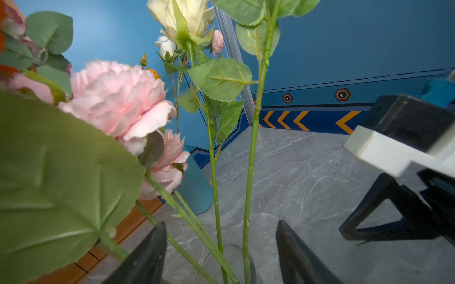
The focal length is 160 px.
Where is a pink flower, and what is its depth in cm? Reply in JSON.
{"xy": [119, 95], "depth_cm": 8.5}
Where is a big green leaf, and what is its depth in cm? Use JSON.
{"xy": [49, 26], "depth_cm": 17.7}
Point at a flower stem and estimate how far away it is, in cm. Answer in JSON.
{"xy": [272, 22], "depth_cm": 12.5}
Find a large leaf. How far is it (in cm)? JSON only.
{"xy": [226, 82], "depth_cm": 13.1}
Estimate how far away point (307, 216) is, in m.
0.37
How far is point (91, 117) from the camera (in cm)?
7.9
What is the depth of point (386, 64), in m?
0.43
